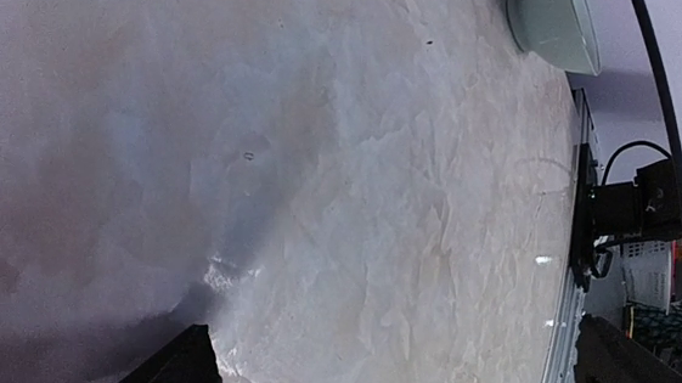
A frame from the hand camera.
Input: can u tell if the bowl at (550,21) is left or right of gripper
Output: right
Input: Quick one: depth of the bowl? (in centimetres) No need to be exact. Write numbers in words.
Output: thirty-one centimetres
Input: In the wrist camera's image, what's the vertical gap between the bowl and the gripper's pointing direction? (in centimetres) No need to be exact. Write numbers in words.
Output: up three centimetres
